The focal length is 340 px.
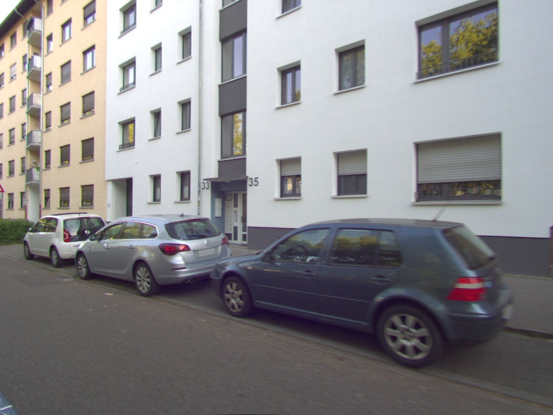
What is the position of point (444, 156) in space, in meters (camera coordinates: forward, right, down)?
(8.72, 4.08, -1.21)

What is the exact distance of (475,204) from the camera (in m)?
8.07

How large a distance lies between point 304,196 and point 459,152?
4.20 m

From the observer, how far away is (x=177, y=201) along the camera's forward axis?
14730 mm

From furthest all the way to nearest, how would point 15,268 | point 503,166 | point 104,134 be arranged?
point 104,134
point 15,268
point 503,166

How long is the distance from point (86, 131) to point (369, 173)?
58.4 ft

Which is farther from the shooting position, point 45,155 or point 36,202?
point 36,202

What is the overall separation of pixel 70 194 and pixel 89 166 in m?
2.99

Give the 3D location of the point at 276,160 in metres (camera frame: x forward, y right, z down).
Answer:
(11.48, -0.02, -1.52)

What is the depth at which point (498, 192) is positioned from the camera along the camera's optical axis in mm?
8212

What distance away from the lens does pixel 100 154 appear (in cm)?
1894

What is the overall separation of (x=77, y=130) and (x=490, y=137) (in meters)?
21.5

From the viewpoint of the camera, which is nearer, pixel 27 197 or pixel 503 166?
pixel 503 166

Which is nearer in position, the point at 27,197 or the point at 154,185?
the point at 154,185

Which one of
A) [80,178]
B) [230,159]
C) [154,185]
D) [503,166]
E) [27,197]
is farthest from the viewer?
[27,197]

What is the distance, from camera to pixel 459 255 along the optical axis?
3460 mm

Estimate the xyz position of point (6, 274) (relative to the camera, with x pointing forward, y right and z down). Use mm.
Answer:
(8375, -6945, 1670)

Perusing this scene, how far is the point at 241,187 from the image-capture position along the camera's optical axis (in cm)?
1276

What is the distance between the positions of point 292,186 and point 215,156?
3.77 metres

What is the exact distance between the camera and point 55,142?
22579 mm

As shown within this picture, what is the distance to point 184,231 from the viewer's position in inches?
262

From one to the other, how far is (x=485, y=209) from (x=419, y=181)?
161 centimetres

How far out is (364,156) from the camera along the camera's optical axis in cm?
993
